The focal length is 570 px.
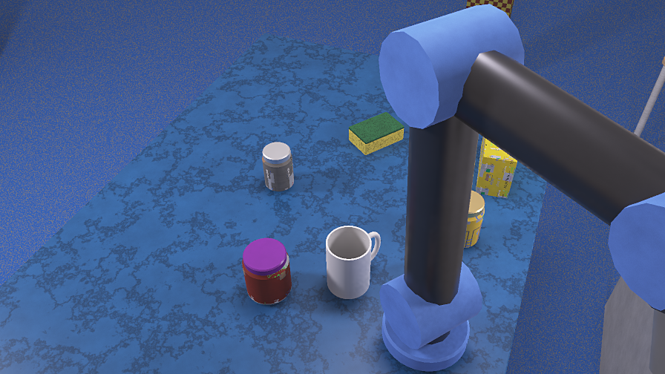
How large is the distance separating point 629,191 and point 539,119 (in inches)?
4.12

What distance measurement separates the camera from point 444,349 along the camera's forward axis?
2.969 ft

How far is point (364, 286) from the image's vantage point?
1.02 meters

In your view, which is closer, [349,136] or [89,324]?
[89,324]

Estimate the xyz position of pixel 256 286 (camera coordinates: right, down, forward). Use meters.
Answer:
(-0.131, 0.172, 0.976)

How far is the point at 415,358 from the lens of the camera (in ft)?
2.94

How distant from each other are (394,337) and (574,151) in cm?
49.3

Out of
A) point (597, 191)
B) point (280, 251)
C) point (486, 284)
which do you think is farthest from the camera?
point (486, 284)

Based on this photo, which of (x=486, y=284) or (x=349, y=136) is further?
(x=349, y=136)

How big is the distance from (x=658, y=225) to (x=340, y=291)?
1.989ft

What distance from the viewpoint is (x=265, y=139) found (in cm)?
136.3

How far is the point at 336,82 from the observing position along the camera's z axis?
1.54 m

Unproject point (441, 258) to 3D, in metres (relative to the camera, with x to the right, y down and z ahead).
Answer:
(0.150, 0.099, 0.780)

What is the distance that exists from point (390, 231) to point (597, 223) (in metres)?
1.42

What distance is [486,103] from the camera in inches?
22.80

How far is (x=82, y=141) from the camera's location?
8.691ft

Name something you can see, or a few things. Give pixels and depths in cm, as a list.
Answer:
- mug (349,271): 96.7 cm
- jar (266,271): 94.8 cm
- sponge (375,133): 131.1 cm

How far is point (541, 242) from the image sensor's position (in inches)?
84.79
